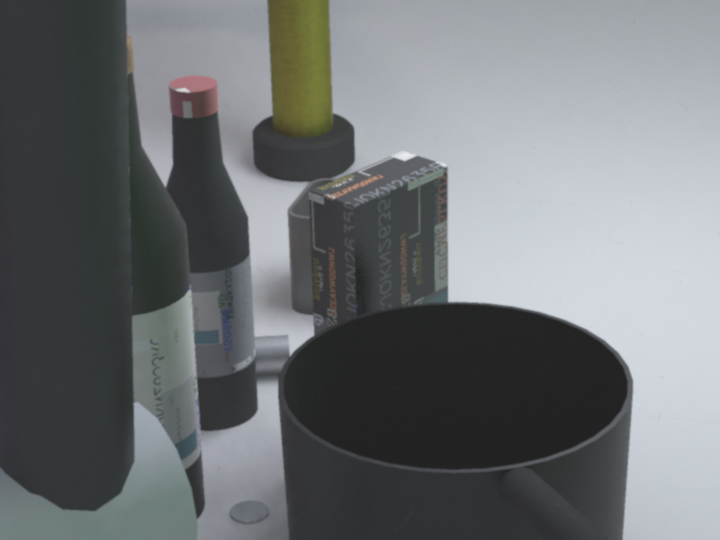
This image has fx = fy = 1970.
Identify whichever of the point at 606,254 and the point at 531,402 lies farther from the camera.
the point at 606,254
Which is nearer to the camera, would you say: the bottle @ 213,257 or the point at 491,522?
It looks like the point at 491,522 is nearer.
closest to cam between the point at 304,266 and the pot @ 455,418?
I'd say the pot @ 455,418.
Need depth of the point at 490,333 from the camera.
1.20 meters or so.
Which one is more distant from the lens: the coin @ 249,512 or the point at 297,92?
The farther one is the point at 297,92.
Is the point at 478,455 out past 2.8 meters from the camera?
No
